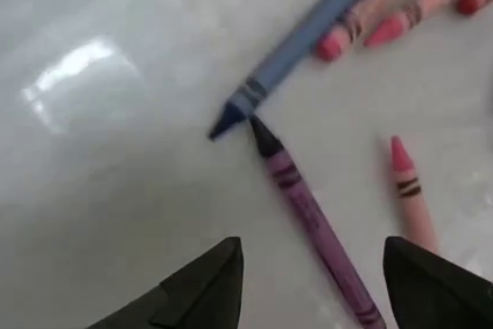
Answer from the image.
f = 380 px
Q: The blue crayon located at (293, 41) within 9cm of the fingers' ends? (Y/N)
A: Y.
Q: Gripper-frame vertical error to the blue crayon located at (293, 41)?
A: 5.9cm up.
